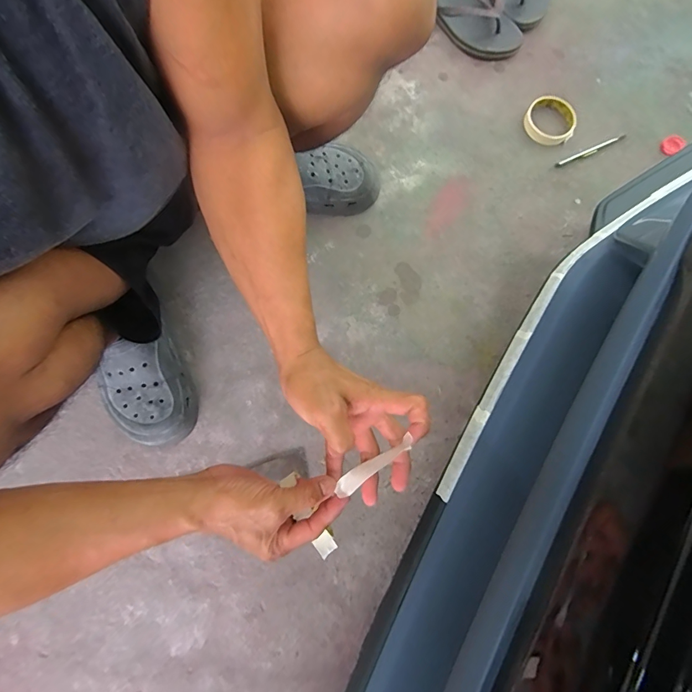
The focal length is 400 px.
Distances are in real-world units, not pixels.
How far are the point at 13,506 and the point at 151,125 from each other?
293mm

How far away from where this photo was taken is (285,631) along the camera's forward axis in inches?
21.78

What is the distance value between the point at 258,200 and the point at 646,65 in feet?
2.774

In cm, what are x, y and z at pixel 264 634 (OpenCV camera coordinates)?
(-11.1, 39.5, 55.2)

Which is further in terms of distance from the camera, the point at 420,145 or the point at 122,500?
the point at 420,145

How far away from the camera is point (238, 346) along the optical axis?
0.630 meters

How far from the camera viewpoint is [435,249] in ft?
2.194

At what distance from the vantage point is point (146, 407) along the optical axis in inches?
21.77

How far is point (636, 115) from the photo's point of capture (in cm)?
71.8

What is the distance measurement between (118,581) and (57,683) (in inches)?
5.36

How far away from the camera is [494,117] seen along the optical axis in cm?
70.8

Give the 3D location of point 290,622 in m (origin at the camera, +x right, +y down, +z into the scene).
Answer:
(-0.076, 0.383, 0.557)

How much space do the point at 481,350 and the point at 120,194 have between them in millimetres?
519

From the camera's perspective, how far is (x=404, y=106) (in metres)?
0.718

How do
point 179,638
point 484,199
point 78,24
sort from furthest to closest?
point 484,199 → point 179,638 → point 78,24

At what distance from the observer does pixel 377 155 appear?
0.701 meters

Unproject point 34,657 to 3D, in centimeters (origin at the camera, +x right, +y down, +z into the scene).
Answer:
(-41.6, 41.6, 53.7)

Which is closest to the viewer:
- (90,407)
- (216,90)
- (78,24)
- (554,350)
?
(78,24)

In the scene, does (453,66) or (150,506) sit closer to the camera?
(150,506)

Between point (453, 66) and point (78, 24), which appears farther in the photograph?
point (453, 66)

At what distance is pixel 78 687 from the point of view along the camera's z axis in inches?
20.89

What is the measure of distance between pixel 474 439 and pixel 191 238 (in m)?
0.543

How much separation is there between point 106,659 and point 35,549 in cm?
38.0
